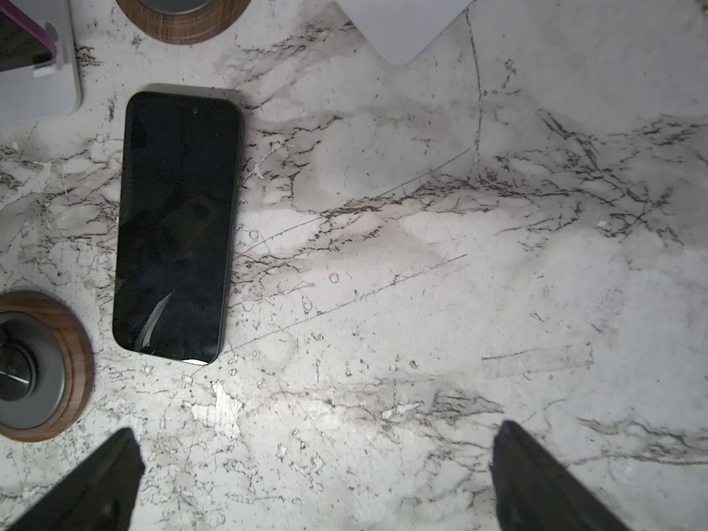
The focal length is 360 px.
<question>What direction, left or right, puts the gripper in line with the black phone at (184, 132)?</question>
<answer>left</answer>
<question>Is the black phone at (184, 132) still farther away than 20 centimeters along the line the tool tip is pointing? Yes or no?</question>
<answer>no</answer>
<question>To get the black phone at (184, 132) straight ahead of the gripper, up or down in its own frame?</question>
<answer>up</answer>
